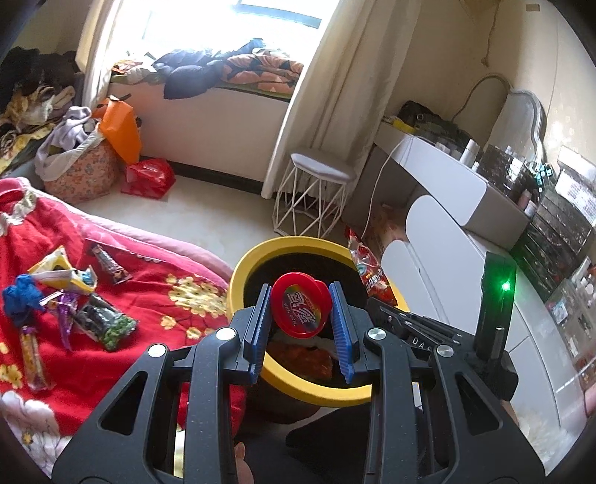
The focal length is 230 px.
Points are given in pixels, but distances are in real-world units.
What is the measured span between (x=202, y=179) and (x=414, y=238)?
52.07 inches

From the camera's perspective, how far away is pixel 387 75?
93.5 centimetres

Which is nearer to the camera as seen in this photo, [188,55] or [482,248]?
[482,248]

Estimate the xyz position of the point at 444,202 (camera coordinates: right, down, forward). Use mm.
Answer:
(421, -101, 559)

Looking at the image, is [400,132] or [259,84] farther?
[259,84]

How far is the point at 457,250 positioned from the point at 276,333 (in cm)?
47.1

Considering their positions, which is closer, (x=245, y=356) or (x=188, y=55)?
(x=245, y=356)

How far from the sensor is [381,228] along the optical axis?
3.585 ft

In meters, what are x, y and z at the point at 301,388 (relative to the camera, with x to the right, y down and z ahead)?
(0.003, 0.138, 0.177)

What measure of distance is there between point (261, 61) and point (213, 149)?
24.40 inches

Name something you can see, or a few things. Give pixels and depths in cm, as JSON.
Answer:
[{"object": "red cylindrical canister", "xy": [301, 311], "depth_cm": 10.6}]

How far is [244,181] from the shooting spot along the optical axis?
4.724ft

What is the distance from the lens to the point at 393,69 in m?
0.907

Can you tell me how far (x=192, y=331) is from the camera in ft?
0.701

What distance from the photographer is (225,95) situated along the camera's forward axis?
109.2 centimetres

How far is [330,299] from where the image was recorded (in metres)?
0.110

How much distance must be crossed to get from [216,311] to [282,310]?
0.183 metres

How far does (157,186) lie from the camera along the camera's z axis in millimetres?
1137
